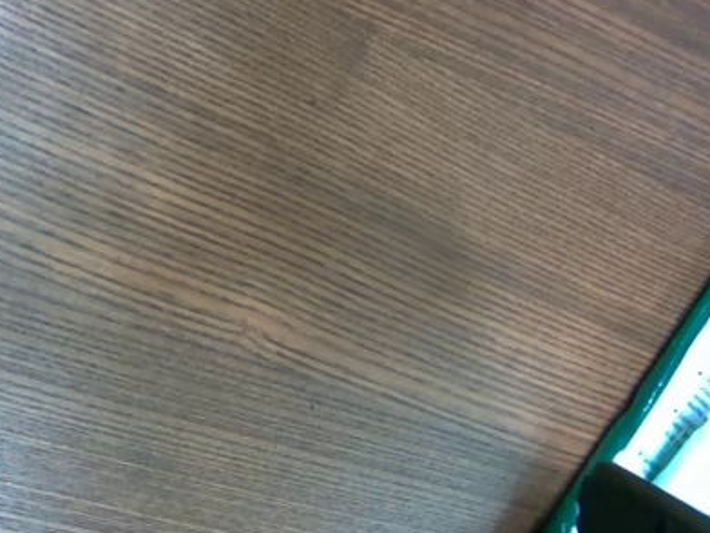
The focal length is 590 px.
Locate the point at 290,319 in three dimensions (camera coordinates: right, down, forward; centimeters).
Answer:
(-2.0, 1.6, 17.5)

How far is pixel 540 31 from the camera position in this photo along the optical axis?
0.191 meters

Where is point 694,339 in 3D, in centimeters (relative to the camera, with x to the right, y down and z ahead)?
(11.3, 2.5, 21.1)

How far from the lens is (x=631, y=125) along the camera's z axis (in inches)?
8.07

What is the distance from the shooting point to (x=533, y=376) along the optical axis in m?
0.203

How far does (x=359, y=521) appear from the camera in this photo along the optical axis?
0.189 meters

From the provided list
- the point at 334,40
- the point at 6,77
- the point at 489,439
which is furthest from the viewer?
the point at 489,439

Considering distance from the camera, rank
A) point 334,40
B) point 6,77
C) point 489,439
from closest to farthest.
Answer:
point 6,77 < point 334,40 < point 489,439

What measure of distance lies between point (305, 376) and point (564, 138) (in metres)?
0.111

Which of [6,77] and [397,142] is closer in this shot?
[6,77]

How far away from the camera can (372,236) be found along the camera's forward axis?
180 millimetres

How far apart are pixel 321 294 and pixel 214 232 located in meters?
0.037

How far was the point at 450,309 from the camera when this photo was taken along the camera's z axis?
7.53 inches

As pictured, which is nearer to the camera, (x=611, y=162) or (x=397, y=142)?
(x=397, y=142)

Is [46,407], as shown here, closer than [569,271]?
Yes

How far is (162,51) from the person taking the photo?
0.512 feet

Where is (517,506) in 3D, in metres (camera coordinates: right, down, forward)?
(0.055, 0.083, 0.207)

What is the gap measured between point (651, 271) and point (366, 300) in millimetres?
102

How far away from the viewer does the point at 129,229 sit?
6.21 inches

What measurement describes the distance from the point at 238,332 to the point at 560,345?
108mm

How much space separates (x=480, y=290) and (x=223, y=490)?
0.102 metres

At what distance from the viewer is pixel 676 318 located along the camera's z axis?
0.219 meters

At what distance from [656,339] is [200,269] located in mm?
159
